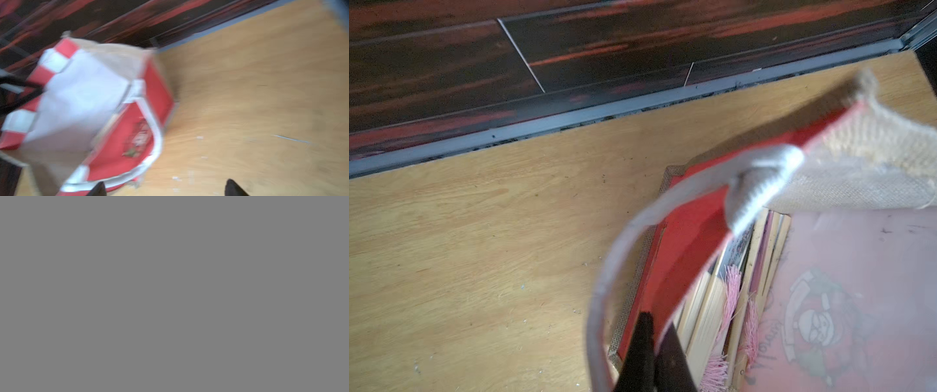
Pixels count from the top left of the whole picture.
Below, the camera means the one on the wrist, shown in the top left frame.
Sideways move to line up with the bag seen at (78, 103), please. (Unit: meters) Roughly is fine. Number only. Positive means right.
-0.19
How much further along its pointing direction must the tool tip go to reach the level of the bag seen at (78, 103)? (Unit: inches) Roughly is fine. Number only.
9
